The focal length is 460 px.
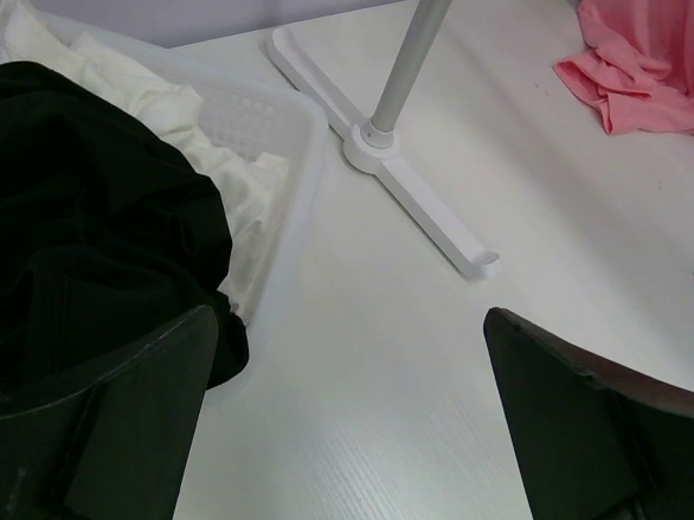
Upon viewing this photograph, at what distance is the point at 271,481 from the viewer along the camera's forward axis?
1.130ft

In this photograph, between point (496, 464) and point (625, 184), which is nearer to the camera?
point (496, 464)

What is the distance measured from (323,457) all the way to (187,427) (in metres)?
0.260

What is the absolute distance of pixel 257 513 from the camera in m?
0.333

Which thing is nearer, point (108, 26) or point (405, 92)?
point (405, 92)

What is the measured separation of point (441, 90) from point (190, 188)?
0.391 meters

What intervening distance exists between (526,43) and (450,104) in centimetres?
20.5

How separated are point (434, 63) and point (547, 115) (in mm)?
165

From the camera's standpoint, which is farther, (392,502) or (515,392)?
(392,502)

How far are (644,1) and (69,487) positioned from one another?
0.859 metres

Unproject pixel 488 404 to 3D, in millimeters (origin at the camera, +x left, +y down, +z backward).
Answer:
(-125, 128, -404)

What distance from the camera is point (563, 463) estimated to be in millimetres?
94

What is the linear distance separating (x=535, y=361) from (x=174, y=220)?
246 millimetres

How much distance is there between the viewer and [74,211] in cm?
27.3

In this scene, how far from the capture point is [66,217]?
0.889ft

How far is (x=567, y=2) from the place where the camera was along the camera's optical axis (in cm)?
74.0

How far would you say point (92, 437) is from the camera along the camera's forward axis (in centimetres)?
8.0

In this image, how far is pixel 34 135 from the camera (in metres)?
0.253

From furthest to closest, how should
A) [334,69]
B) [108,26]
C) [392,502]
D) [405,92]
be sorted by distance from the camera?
[334,69]
[108,26]
[405,92]
[392,502]

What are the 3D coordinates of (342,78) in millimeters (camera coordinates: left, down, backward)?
(5, -218, -555)

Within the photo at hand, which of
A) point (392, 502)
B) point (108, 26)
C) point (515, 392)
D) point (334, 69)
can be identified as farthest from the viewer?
point (334, 69)

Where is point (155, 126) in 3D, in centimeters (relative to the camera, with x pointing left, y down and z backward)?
(13.5, -9.5, -32.9)

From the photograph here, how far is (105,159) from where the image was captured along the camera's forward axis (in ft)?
0.875
